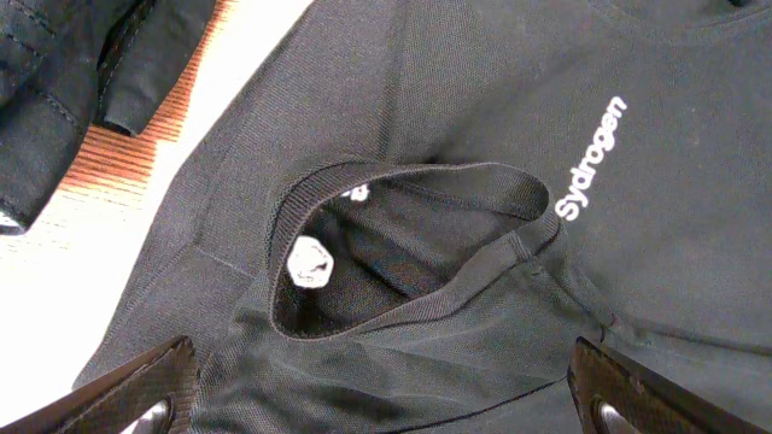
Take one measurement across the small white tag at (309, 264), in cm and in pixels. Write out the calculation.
Physical size ≈ 1.7 cm
Opposite edges: (299, 287), (320, 243)
Size in pixels = sqrt((320 - 299)^2 + (287 - 243)^2) = 49 px
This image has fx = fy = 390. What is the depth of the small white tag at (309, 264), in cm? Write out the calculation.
Depth = focal length * physical size / size in pixels = 390 * 1.7 / 49 = 13.5 cm
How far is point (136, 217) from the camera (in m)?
0.163
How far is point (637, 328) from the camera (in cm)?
19.2
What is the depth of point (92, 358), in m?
0.160
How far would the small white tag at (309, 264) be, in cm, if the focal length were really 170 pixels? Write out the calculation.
Depth = focal length * physical size / size in pixels = 170 * 1.7 / 49 = 5.9 cm
